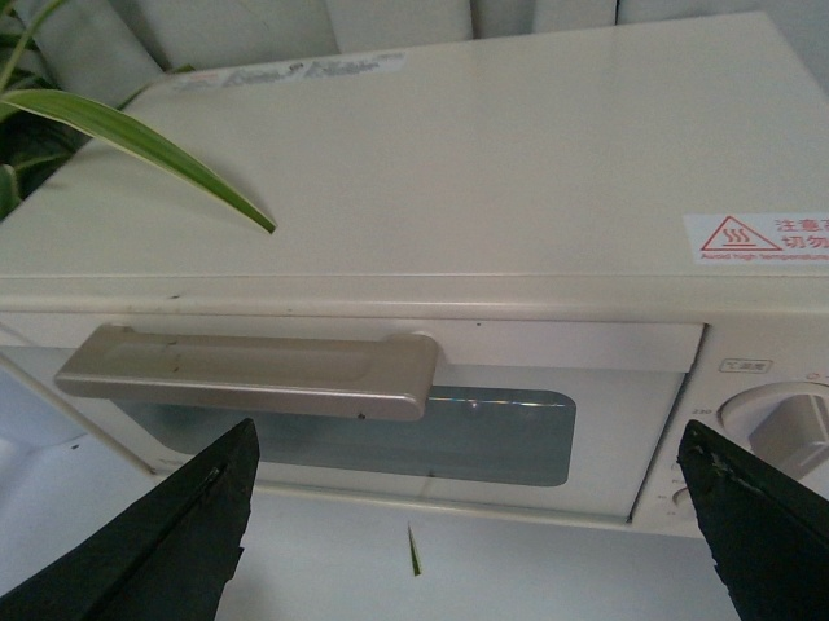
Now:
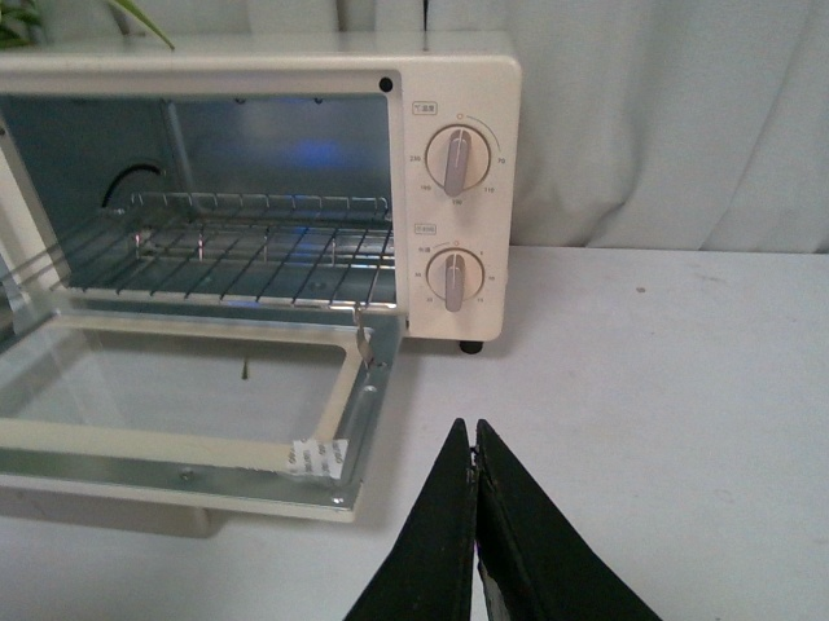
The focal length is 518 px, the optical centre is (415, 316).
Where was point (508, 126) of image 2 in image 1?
out of view
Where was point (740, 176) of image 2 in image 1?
out of view
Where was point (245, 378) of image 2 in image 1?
[418, 574]
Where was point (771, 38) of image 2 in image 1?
out of view
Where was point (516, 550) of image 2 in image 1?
on the gripper
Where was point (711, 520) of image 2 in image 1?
out of view
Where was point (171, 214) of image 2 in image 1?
hidden
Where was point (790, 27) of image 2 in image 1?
out of view
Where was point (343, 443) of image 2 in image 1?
out of view
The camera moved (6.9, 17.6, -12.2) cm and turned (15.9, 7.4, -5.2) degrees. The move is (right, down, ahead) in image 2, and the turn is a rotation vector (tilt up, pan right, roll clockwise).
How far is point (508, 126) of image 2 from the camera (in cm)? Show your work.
Match in image 1: out of view, so can't triangulate
Depth ≈ 27.3 cm
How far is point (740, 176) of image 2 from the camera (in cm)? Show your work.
Match in image 1: out of view, so can't triangulate
Depth ≈ 47.8 cm
